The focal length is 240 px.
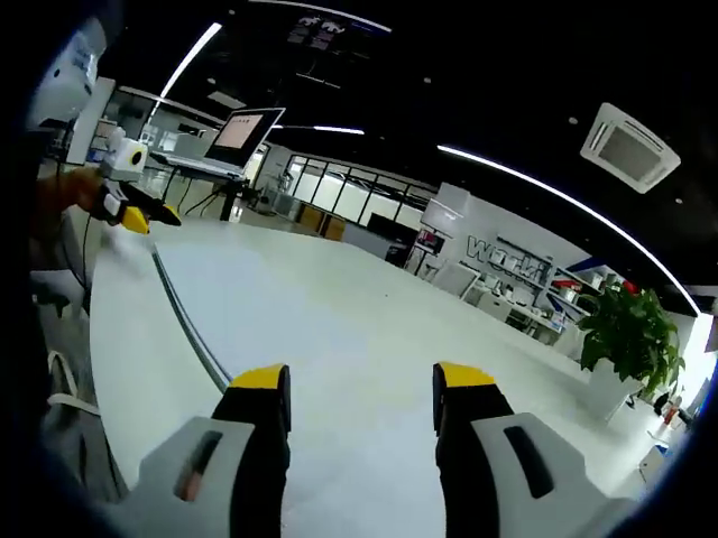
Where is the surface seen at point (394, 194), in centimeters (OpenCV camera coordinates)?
(85.8, -177.6, 567.4)

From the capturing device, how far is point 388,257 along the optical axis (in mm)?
4860

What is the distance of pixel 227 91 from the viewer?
12.226 ft

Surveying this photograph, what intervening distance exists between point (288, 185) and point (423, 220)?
399.9 cm

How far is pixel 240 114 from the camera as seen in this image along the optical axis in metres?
0.676

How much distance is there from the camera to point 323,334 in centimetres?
29.9

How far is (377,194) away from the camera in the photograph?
5.751 meters

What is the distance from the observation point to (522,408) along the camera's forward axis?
260mm

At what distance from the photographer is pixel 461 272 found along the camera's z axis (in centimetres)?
201.6

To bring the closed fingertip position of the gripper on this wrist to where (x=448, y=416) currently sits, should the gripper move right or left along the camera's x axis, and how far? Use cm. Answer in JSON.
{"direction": "right", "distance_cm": 2.0}

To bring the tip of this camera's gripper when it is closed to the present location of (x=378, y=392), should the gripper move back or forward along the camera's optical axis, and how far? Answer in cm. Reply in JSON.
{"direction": "forward", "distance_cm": 9.7}

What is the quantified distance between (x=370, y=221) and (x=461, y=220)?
3.009 meters

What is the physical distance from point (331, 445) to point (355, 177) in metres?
6.031

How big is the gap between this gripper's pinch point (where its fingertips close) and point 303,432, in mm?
90

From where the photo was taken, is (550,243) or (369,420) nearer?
(369,420)

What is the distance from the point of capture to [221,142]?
671mm

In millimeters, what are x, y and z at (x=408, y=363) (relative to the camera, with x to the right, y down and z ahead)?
(69, 139, 310)

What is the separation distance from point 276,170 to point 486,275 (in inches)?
218.47

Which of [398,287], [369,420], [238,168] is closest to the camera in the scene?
[369,420]

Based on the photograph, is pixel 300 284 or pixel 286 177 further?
pixel 286 177

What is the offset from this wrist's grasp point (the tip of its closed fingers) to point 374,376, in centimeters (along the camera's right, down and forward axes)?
(0.5, 7.3, 12.6)

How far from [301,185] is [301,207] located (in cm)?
60.5

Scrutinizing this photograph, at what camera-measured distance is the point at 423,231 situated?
3190mm

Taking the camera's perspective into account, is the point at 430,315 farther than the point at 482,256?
No

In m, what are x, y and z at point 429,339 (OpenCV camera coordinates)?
(0.135, 0.143, 0.433)

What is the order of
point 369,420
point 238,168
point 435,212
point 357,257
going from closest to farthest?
point 369,420 < point 238,168 < point 357,257 < point 435,212

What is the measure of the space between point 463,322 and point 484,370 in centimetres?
31.4
